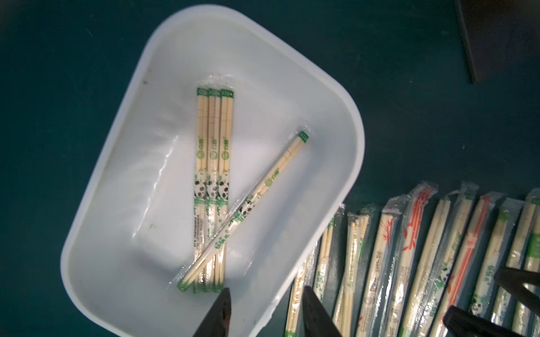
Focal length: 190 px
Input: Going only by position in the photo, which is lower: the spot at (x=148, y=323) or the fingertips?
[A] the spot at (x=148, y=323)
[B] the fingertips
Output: A
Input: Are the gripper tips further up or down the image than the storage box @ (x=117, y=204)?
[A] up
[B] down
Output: B
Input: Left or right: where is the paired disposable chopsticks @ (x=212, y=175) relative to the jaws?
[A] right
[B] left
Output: B
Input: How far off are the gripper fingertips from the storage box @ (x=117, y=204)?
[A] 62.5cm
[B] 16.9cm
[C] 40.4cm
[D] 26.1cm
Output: B
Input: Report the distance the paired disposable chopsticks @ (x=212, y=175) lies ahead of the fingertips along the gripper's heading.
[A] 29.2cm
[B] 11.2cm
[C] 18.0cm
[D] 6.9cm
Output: B
